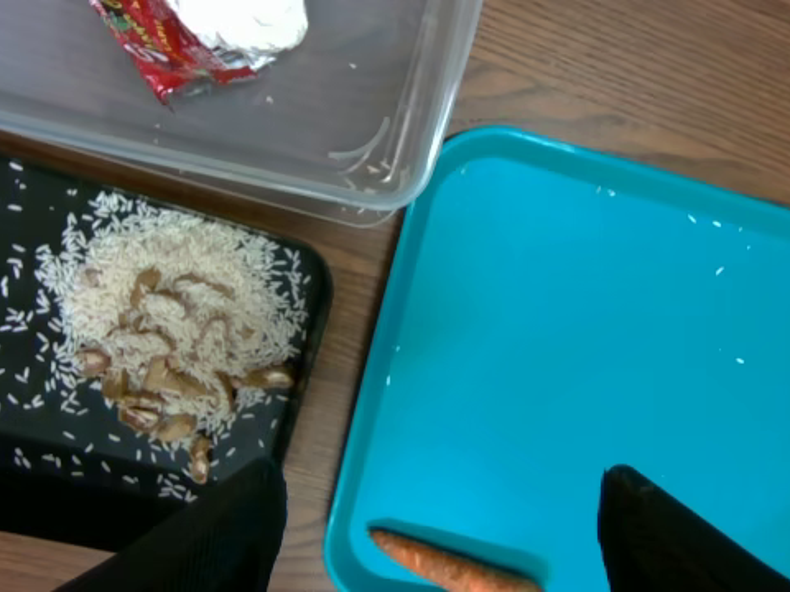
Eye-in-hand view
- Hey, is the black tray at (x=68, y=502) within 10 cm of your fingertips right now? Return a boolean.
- False
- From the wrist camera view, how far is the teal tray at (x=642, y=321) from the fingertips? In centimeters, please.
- About 26.5 cm.
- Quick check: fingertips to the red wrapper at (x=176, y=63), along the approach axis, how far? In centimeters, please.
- About 18.8 cm.
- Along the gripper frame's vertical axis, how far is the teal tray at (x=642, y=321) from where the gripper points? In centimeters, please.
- 8.6 cm down.
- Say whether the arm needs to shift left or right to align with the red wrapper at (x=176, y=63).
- Left.
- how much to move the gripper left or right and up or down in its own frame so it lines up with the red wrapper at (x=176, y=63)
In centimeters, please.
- 11.9 cm to the left / 6.2 cm up.
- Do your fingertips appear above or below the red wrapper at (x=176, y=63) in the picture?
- Below.
